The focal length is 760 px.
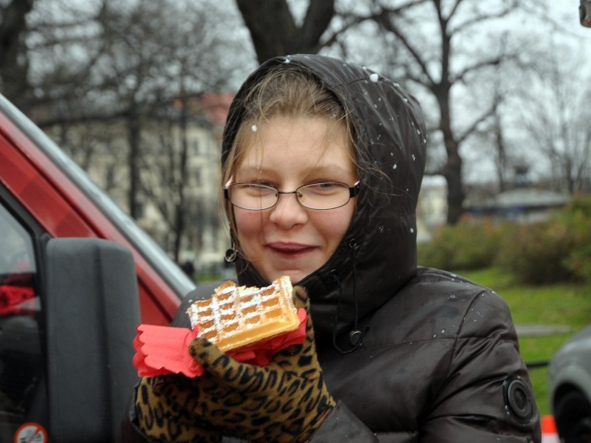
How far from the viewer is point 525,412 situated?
137cm

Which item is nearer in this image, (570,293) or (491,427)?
(491,427)

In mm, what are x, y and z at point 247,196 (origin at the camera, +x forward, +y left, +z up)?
(1532, 97, 52)

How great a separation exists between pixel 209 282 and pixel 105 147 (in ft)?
58.3

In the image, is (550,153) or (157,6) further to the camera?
(550,153)

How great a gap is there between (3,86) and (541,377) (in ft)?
27.3

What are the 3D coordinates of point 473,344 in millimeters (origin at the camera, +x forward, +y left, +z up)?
(1407, -330, -228)

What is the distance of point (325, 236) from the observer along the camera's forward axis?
149 centimetres

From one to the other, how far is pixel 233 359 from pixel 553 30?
10.6 meters

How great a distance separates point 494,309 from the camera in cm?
147

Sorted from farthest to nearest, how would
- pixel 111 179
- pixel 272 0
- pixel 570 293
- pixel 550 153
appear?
pixel 550 153 > pixel 111 179 > pixel 570 293 > pixel 272 0

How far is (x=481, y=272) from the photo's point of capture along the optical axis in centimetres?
2309

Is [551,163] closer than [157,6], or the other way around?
[157,6]

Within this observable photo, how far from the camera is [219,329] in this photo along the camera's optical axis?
4.12 feet

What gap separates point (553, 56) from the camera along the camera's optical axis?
26164mm

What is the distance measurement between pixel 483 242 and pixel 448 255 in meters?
1.16

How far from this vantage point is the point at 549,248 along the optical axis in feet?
55.2

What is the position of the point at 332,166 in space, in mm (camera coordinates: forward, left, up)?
(1483, -72, 108)

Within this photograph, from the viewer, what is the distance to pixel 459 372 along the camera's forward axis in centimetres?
138

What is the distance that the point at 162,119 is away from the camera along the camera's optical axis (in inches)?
650

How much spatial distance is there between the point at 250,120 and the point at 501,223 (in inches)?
976

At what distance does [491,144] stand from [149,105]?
16.8 metres

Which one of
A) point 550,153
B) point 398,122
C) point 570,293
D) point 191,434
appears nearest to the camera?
point 191,434
